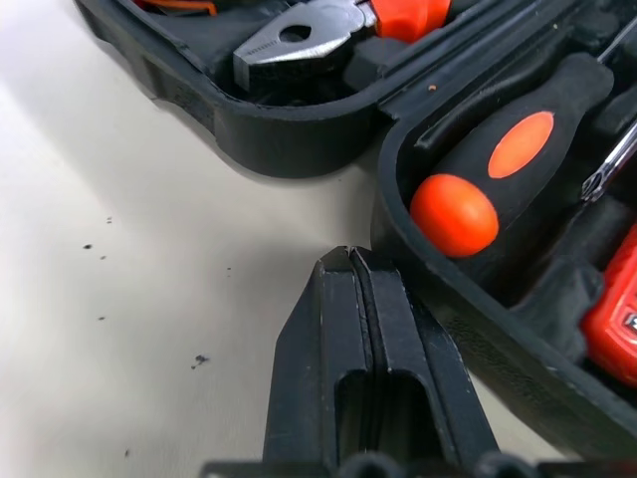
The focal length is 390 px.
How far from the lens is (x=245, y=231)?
0.109 metres

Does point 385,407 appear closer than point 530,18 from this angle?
Yes

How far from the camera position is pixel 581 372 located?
66mm

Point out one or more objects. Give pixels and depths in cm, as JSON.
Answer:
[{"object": "hinge", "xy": [350, 254], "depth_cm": 8.6}, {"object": "screwdriver handle", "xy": [498, 179], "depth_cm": 9.2}]

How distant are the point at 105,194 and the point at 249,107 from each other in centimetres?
5.3

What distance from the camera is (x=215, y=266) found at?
0.340 feet

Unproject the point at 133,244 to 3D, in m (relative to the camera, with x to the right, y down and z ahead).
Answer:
(-0.050, 0.001, 0.106)

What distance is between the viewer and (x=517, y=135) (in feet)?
0.318

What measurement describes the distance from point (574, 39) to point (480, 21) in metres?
0.035

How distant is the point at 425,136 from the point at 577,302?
2.03 inches

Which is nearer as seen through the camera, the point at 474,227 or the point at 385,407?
the point at 385,407

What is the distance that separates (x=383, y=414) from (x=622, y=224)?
8.5cm

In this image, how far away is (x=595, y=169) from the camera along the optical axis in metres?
0.122

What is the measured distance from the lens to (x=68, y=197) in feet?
0.367

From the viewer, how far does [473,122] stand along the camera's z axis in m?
0.107

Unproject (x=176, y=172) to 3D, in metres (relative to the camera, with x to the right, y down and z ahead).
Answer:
(-0.043, -0.020, 0.118)

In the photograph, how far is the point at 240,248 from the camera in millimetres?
107
